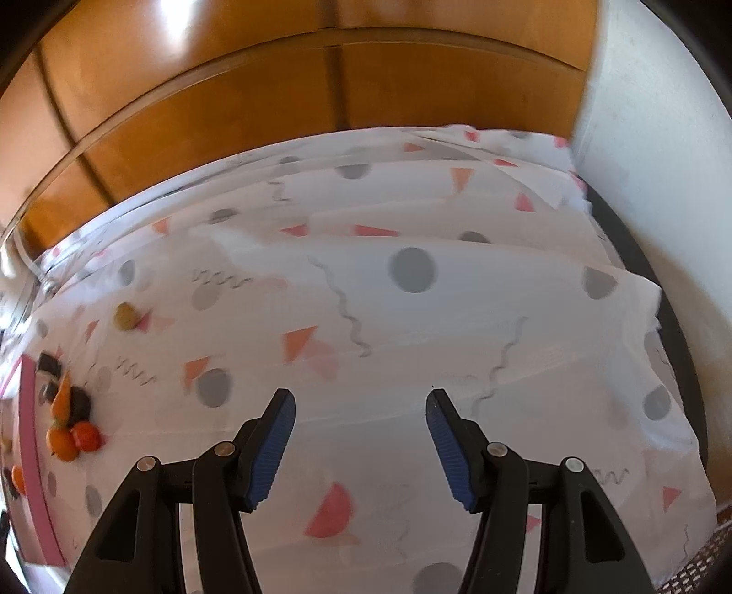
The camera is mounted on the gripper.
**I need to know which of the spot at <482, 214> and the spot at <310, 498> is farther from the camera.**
spot at <482, 214>

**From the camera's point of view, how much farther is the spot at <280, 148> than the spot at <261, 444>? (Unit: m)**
0.217

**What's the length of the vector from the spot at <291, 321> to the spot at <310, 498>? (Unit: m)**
0.121

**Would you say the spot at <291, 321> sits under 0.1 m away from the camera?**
No.

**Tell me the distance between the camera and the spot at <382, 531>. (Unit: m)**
0.127

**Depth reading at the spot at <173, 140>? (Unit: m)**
0.252

